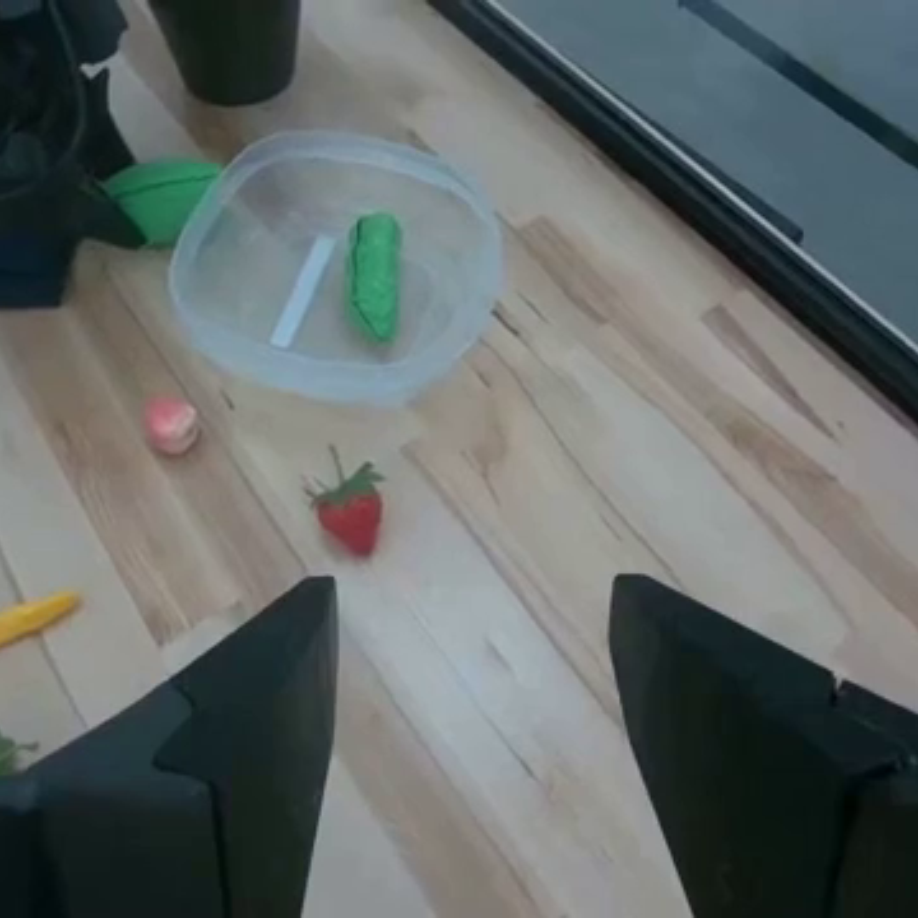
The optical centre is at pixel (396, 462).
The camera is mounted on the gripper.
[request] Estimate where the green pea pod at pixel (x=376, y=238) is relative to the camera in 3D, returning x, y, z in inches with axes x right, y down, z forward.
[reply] (-0.5, -5.1, 18.8)
